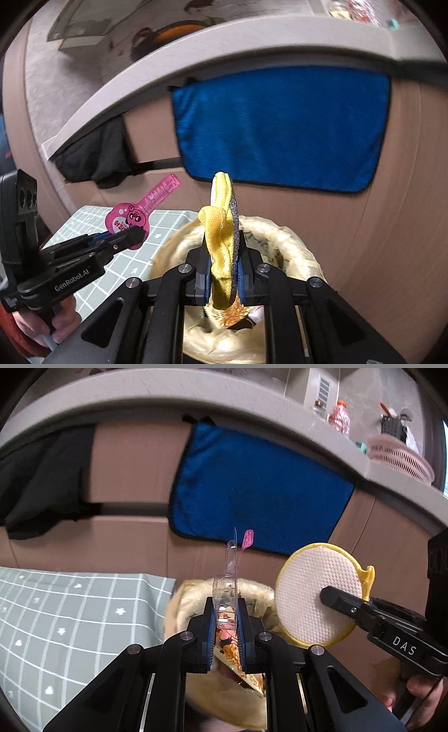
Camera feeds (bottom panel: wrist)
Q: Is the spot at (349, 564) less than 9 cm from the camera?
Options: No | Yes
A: No
